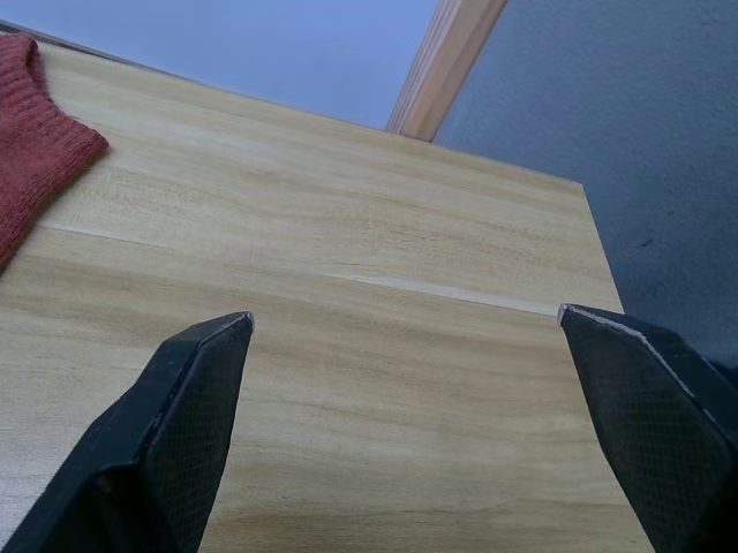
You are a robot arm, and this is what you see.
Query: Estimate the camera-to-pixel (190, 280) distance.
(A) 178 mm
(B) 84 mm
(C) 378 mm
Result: (A) 178 mm
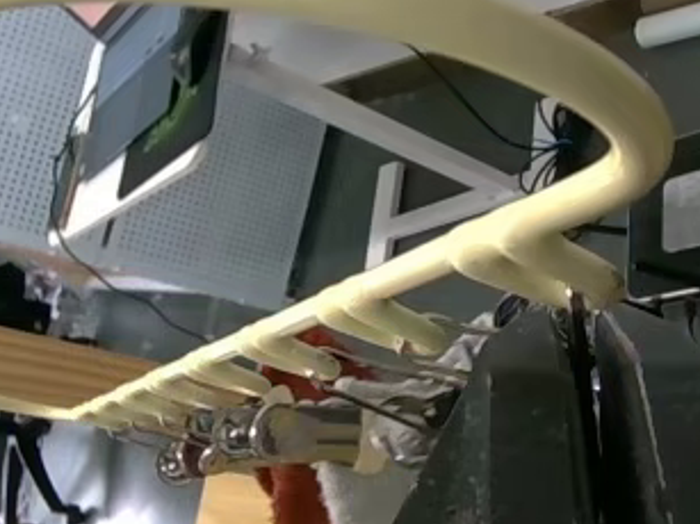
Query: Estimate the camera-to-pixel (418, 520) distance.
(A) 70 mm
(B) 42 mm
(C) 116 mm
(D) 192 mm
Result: (A) 70 mm
